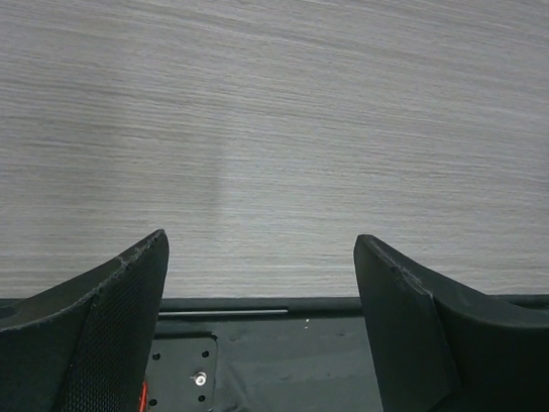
point (417, 99) z distance from camera: 14.7 inches
sensor-to-point (217, 218) distance: 13.1 inches
measured depth of point (266, 97): 13.0 inches
